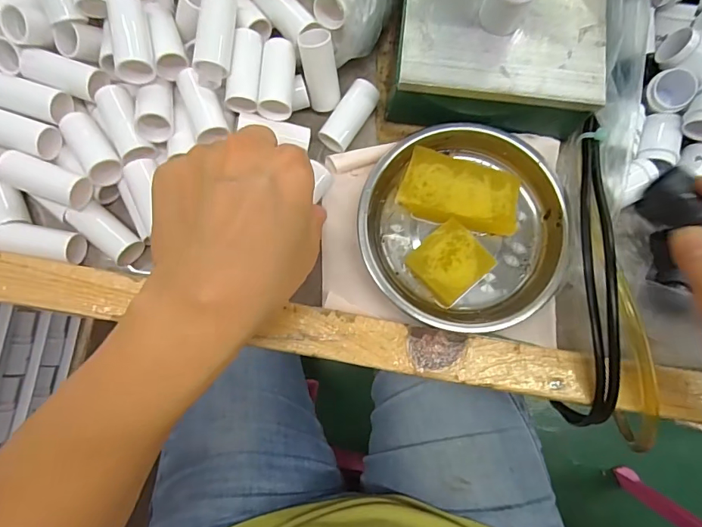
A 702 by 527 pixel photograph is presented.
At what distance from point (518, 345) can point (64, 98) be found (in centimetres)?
31.7

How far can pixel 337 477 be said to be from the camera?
42.2cm

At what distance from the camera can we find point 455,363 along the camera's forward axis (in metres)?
0.254

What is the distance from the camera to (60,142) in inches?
10.67

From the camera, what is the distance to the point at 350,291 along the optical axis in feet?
0.920

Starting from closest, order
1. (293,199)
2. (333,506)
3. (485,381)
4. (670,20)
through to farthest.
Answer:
1. (293,199)
2. (485,381)
3. (670,20)
4. (333,506)

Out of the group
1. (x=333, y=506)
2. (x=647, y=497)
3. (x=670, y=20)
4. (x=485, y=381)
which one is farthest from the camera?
(x=647, y=497)

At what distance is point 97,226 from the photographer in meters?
0.274

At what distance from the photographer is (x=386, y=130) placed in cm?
30.2

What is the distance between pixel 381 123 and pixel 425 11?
0.072 m

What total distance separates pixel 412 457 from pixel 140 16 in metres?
0.380

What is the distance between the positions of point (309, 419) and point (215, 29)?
0.359 m

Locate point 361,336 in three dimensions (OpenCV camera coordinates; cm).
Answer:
(0.6, 4.3, 25.6)

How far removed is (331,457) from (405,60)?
36.2 centimetres

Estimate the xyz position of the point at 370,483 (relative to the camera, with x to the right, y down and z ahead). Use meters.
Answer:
(0.018, 0.209, 0.414)

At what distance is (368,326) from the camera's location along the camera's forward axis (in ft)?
0.846

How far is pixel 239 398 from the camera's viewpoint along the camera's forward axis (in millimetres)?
420

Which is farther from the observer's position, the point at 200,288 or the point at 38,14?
the point at 38,14

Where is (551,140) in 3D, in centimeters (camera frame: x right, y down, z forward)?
(13.7, -8.4, 29.8)

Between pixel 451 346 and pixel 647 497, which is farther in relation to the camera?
pixel 647 497

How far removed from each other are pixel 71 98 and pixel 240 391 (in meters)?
0.284

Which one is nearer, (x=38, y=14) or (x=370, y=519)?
(x=38, y=14)

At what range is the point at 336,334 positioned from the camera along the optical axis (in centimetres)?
25.6
